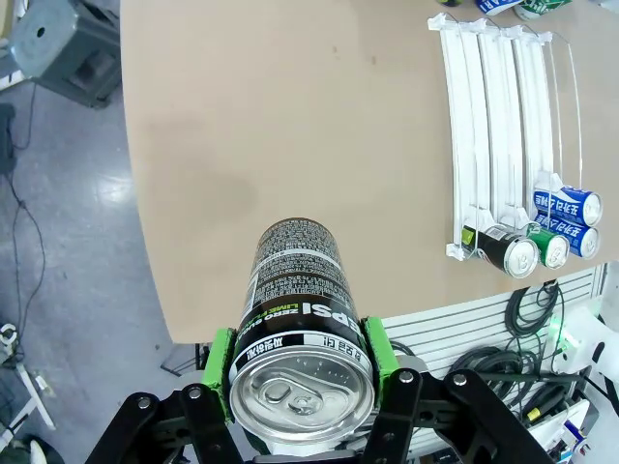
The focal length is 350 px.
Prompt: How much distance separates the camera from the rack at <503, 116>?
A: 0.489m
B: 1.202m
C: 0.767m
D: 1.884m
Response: A

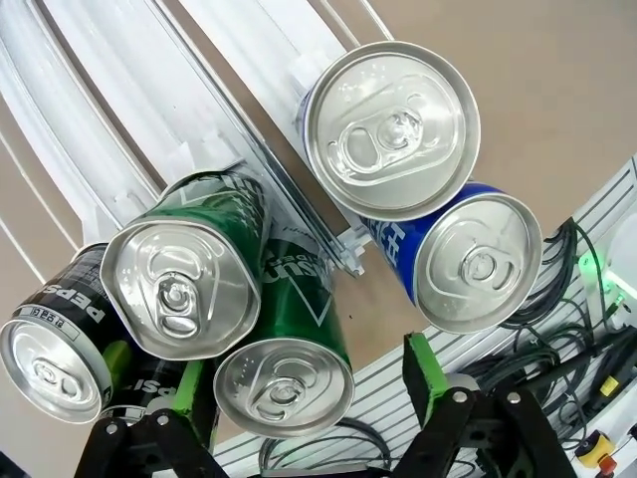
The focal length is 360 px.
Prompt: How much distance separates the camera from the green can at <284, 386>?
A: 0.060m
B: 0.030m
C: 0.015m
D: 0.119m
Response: D

